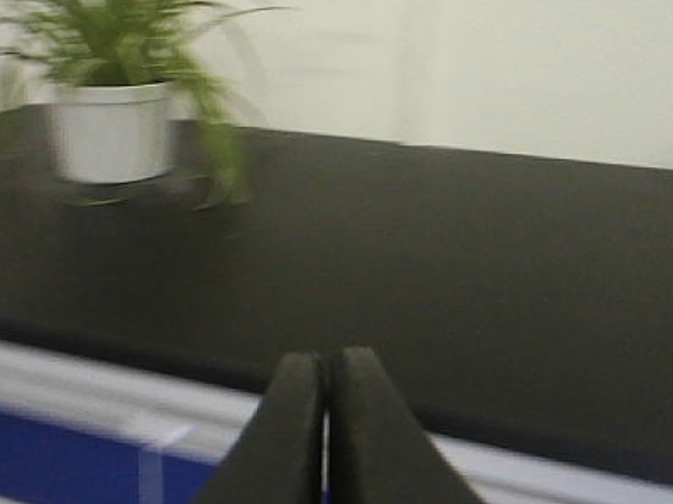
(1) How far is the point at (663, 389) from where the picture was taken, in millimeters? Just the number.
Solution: 667
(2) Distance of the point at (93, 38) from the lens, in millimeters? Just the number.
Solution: 1048
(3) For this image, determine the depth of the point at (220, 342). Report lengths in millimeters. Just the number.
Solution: 727
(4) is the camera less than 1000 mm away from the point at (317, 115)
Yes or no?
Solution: no
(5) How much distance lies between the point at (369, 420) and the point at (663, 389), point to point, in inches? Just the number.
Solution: 24.8
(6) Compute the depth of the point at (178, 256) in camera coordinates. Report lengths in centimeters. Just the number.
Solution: 89.4
